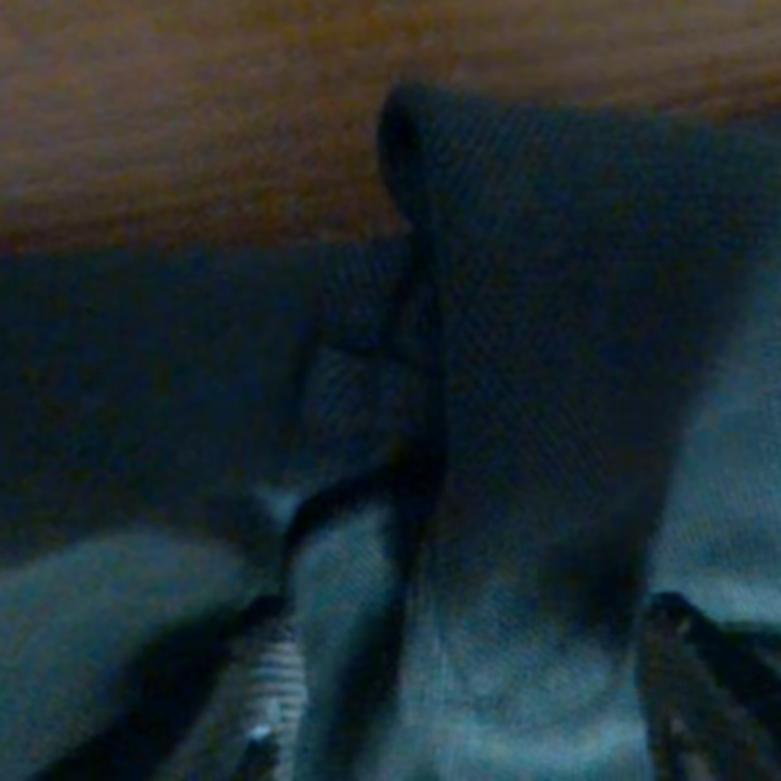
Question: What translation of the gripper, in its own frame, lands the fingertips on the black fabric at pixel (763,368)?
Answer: Right 3.8 centimeters, up 3.1 centimeters, forward 1.3 centimeters

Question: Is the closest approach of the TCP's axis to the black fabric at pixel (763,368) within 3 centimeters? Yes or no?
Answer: No

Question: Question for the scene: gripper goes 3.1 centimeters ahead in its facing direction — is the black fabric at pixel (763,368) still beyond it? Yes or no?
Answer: No

